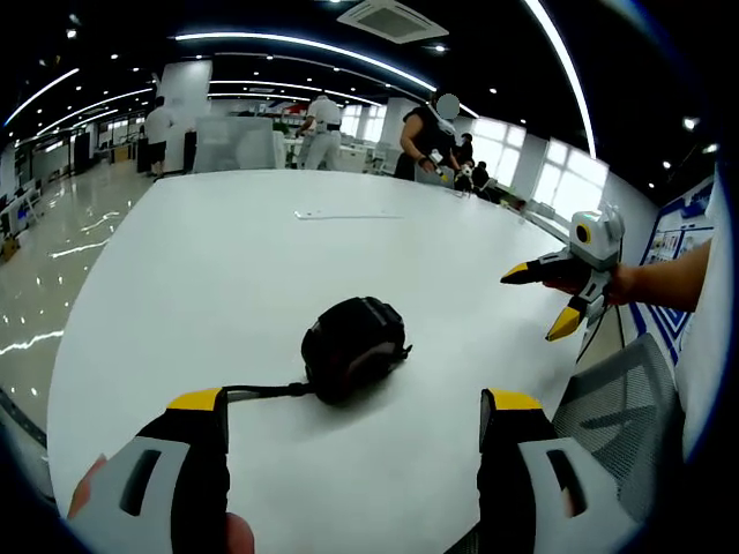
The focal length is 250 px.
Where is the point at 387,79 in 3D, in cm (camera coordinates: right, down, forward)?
(51.0, -458.5, 417.9)

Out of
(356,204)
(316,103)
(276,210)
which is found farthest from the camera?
(316,103)

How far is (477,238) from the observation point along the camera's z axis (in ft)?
2.448

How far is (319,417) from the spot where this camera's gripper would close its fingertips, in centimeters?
10.3

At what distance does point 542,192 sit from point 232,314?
6.265 metres

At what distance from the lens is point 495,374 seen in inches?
10.51

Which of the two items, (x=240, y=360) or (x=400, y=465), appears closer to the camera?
(x=400, y=465)

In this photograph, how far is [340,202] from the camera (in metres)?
0.707

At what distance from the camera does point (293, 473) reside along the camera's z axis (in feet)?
0.455

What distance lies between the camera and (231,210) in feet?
1.693

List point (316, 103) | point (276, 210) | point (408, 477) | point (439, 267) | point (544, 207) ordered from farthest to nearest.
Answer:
point (544, 207), point (316, 103), point (276, 210), point (439, 267), point (408, 477)

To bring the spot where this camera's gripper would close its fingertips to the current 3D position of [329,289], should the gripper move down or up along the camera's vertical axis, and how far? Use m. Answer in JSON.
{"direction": "up", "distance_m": 0.045}

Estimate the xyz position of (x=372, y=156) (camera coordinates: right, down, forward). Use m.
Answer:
(0.143, -2.425, 4.382)

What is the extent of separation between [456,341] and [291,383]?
8.68 inches

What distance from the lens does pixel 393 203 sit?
2.733 feet

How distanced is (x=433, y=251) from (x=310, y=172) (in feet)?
2.586

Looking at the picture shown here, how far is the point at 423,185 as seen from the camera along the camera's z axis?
1.446m

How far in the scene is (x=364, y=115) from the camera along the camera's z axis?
5.975 m

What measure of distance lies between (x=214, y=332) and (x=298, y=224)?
13.26 inches

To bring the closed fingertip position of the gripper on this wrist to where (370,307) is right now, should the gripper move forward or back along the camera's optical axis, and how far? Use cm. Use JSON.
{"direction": "forward", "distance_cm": 7.0}

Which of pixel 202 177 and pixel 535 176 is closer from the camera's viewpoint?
pixel 202 177

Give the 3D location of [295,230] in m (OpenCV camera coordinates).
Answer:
(-0.146, -0.102, 0.487)

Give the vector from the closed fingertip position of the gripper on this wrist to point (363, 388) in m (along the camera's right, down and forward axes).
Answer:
(-0.005, 0.048, 0.107)

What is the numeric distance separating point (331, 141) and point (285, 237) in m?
2.470

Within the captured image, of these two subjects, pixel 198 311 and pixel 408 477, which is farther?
pixel 198 311

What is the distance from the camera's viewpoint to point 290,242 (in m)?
0.437

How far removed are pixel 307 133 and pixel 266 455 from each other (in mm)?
2891
